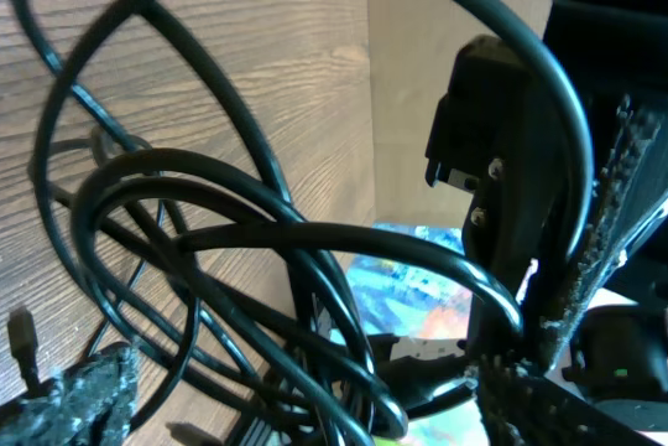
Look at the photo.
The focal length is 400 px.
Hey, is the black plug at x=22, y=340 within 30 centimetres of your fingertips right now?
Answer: Yes.
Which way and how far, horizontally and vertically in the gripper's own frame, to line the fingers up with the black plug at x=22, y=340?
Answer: Left: 16.1 centimetres / down: 8.4 centimetres.
